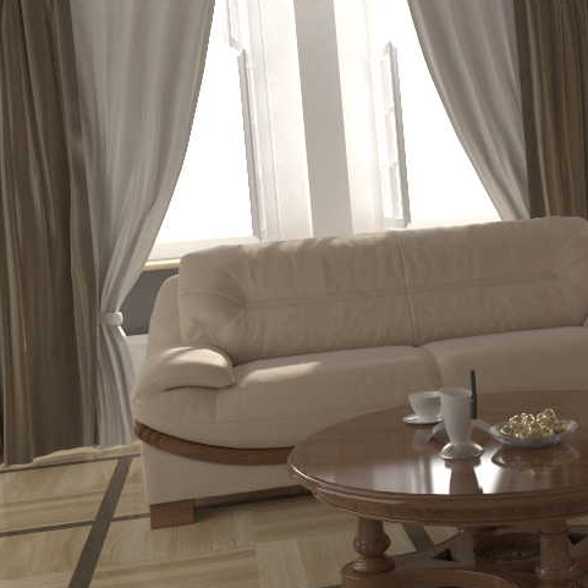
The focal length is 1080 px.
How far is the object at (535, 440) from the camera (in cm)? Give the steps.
Edges: (488, 432), (577, 427)
Actual size: about 22.8 cm
Apparent size = sqrt((577 - 488)^2 + (432 - 427)^2) = 89 px
Depth = focal length * actual size / apparent size = 1080 * 22.8 / 89 = 276.7 cm
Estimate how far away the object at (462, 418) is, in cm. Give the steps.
Edges: (460, 388), (462, 459)
Actual size: about 17.9 cm
Apparent size = sqrt((462 - 460)^2 + (459 - 388)^2) = 71 px
Depth = focal length * actual size / apparent size = 1080 * 17.9 / 71 = 272.3 cm
